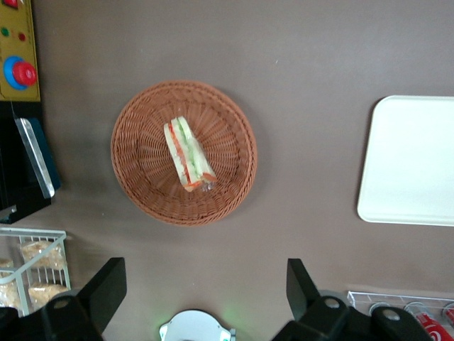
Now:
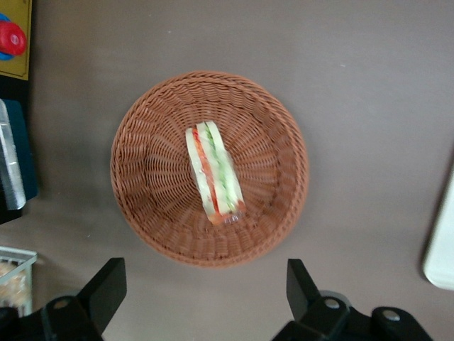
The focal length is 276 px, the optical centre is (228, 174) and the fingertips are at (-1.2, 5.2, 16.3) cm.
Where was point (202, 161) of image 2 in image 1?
[177, 147]
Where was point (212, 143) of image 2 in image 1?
[183, 133]
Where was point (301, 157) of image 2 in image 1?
[249, 136]
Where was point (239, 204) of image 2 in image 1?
[205, 176]
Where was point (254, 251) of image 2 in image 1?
[225, 209]
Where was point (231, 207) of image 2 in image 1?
[198, 178]
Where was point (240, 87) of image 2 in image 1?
[198, 89]
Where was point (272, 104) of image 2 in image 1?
[222, 100]
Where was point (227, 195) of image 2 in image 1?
[195, 170]
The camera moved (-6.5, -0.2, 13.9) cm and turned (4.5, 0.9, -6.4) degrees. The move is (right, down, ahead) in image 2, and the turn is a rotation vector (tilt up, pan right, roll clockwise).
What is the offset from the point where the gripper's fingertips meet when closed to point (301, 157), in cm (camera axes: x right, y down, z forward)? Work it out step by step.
Same point in image 1: (249, 136)
Lens distortion: small
With the camera's turn undone = (249, 136) rotated by (-4.5, -0.9, 6.4) degrees = (247, 160)
Shift in x = 247 - 301 = -54 px
Pixels from centre = 247 - 228 = 19 px
Depth = (focal length * move right - pixels from centre * move ahead) / shift = (276 * (-6.5) - 19 * 13.9) / (-54) = (-1794 - 264.1) / (-54) = -2058.1 / (-54) = 38.1 cm
Right of the camera = (x - centre x) * depth / focal length = (301 - 228) * 38.1 / 276 = 10.1 cm
Down from the camera = (y - centre y) * depth / focal length = (157 - 174) * 38.1 / 276 = -2.3 cm
Offset = (right, down, depth) - fingertips = (10.1, -2.3, 38.1) - (-1.2, 5.2, 16.3) = (11.3, -7.5, 21.8) cm
Between the fingers? no
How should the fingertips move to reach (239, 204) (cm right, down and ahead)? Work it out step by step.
Same point in image 1: (205, 176)
Lens distortion: small
With the camera's turn undone = (205, 176) rotated by (-4.5, -0.9, 6.4) degrees = (199, 195)
Shift in x = 199 - 239 = -40 px
Pixels from centre = 199 - 228 = -29 px
Depth = (focal length * move right - pixels from centre * move ahead) / shift = (276 * (-6.5) - (-29) * 13.9) / (-40) = (-1794 - (-403.1)) / (-40) = -1390.9 / (-40) = 34.8 cm
Right of the camera = (x - centre x) * depth / focal length = (239 - 228) * 34.8 / 276 = 1.4 cm
Down from the camera = (y - centre y) * depth / focal length = (204 - 174) * 34.8 / 276 = 3.8 cm
Offset = (right, down, depth) - fingertips = (1.4, 3.8, 34.8) - (-1.2, 5.2, 16.3) = (2.6, -1.4, 18.5) cm
Between the fingers? no
